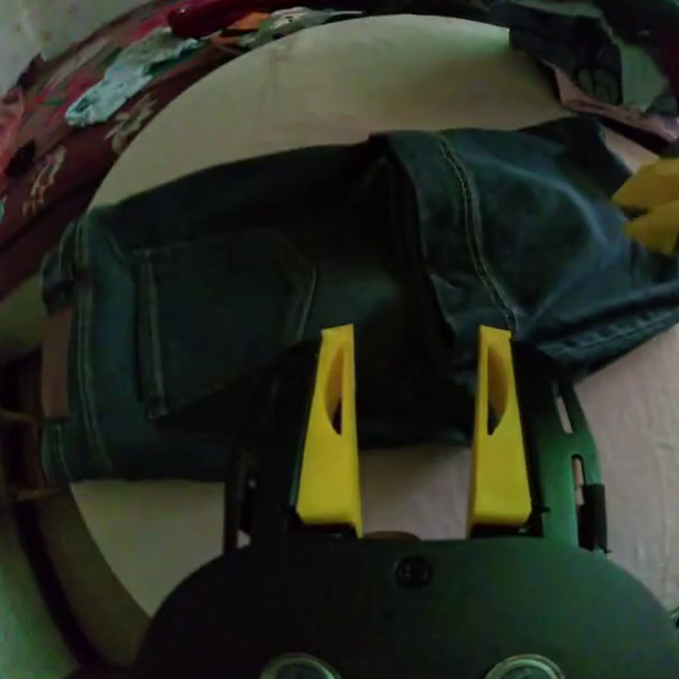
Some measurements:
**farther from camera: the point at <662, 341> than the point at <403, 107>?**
No

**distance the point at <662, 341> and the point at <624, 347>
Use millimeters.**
109 millimetres

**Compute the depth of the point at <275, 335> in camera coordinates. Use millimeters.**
254 millimetres

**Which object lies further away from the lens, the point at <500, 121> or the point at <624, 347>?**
The point at <500, 121>

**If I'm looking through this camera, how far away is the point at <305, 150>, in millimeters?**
267 millimetres

